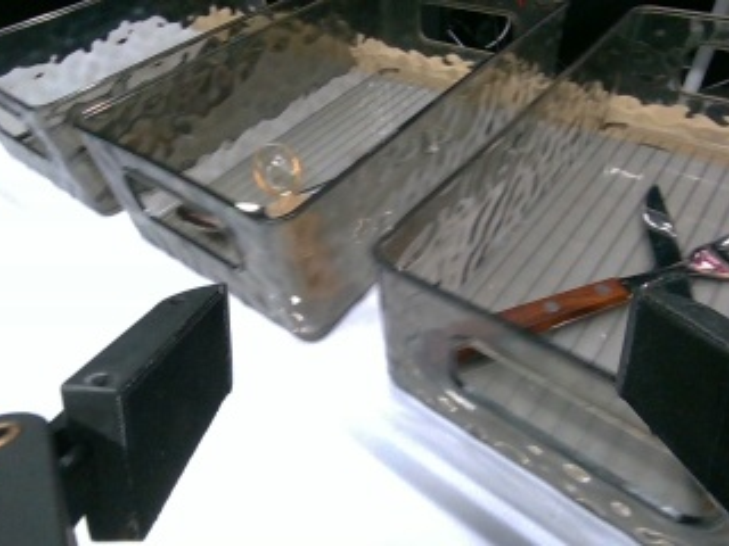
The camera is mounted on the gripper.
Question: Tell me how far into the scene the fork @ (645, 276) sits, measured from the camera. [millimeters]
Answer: 236

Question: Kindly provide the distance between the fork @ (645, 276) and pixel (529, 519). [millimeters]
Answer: 133

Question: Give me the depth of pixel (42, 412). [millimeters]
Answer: 225

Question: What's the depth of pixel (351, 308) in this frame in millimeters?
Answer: 247

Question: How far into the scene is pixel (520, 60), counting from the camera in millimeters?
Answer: 282

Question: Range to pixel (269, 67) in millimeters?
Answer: 335

